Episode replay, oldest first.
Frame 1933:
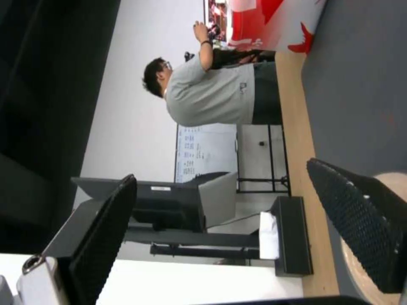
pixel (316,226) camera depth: 26.0 inches
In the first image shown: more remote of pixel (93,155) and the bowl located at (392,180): pixel (93,155)
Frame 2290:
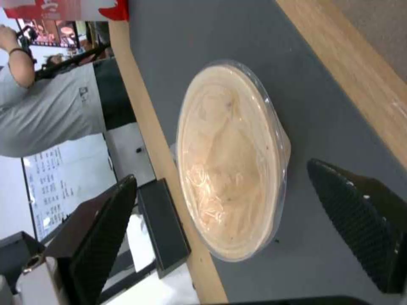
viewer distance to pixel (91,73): 47.8 inches
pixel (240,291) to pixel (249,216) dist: 9.5 inches
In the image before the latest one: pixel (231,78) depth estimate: 57.3 inches
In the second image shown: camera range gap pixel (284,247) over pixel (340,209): 6.6 inches
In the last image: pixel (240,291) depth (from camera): 15.9 inches
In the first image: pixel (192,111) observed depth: 59.9 inches
